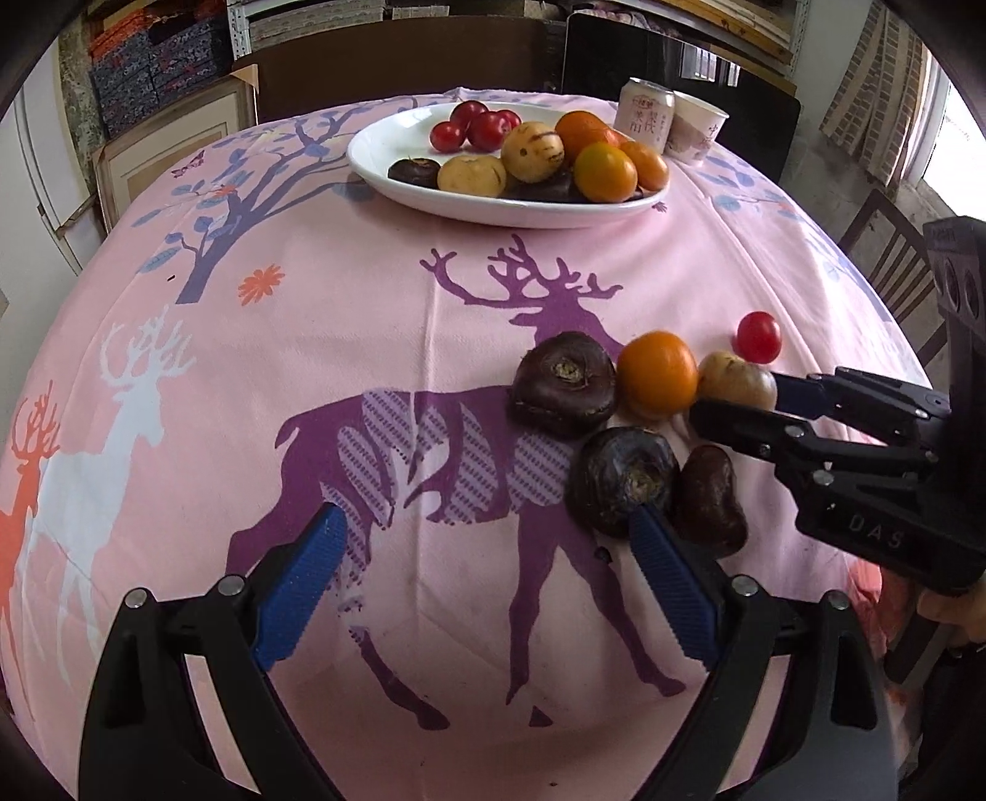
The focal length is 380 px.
Q: I need the width of the dark brown wrinkled fruit located at (562, 393). Answer in cm.
A: 3.9 cm
Q: I need to know which of the white oval plate and the small orange located at (655, 368) is farther from the camera.
A: the white oval plate
